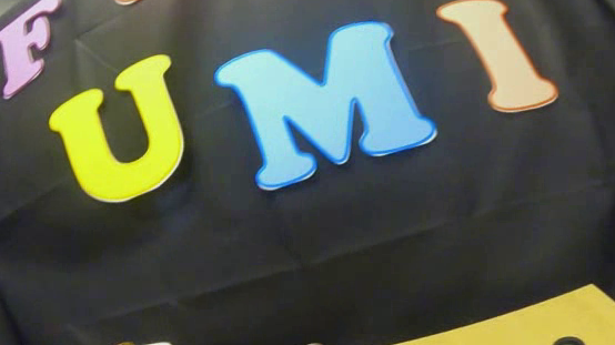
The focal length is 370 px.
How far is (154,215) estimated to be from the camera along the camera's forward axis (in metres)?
0.659

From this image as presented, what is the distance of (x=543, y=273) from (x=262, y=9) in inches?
32.05

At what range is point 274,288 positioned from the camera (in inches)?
25.33

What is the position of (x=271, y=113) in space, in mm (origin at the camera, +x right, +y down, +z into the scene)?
(-63, -126, 654)

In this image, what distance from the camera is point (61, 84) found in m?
0.669

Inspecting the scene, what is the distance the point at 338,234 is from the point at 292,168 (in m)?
0.159

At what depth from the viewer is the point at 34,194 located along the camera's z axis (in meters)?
0.659

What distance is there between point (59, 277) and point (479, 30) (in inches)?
43.85

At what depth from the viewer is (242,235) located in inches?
25.58

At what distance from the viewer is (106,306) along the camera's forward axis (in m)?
0.656

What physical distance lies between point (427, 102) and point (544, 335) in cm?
49.1

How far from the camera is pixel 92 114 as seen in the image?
0.665 meters

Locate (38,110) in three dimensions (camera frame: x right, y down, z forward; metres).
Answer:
(-0.616, -0.219, 0.666)

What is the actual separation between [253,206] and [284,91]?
25.2 centimetres

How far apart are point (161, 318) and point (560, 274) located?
86.3cm

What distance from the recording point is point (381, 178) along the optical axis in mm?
633

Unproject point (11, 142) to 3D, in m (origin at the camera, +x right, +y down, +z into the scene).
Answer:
(-0.709, -0.145, 0.661)

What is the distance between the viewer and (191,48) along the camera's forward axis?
26.20 inches
